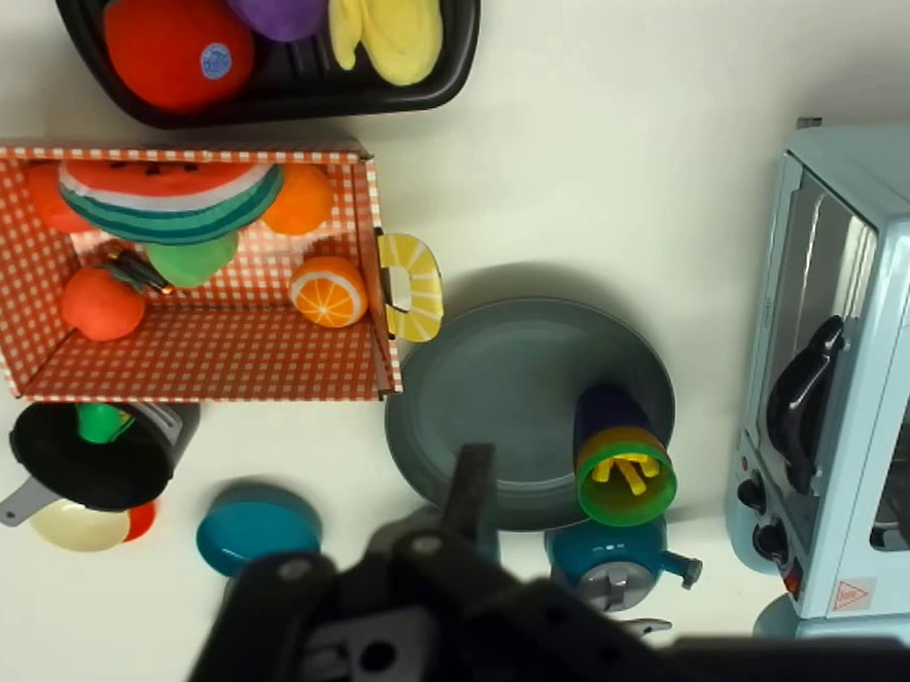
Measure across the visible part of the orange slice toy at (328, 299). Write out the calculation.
Physical size ≈ 5.3 cm
Endpoints: (328, 256), (328, 328)
Apparent size = 328 − 256 = 72 px
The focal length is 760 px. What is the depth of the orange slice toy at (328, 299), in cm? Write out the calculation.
Depth = focal length × physical size ÷ apparent size = 760 × 5.3 ÷ 72 = 55.9 cm
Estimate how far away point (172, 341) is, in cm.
57.4
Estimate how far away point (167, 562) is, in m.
0.761
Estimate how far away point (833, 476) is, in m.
0.471
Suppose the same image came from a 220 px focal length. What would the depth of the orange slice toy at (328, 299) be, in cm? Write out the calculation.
Depth = focal length × physical size ÷ apparent size = 220 × 5.3 ÷ 72 = 16.2 cm
